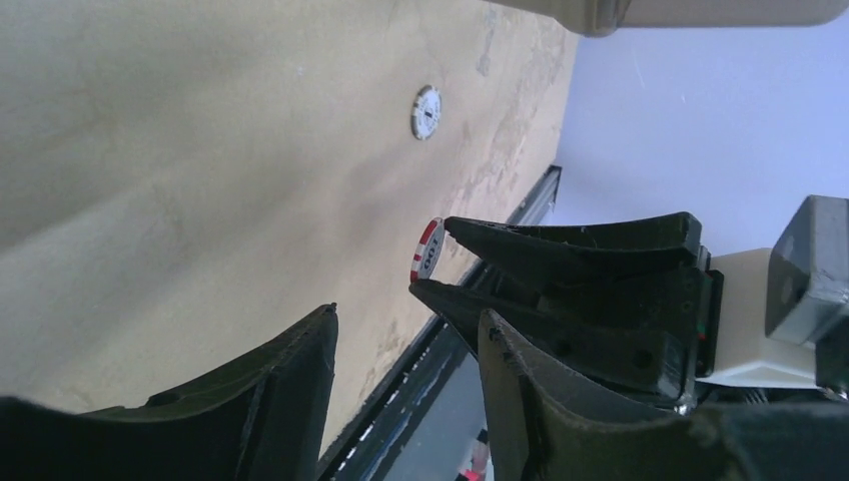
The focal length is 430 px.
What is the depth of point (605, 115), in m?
0.716
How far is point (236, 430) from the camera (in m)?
0.067
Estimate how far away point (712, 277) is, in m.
0.188
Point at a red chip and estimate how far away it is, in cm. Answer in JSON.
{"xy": [429, 248], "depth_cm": 22.1}
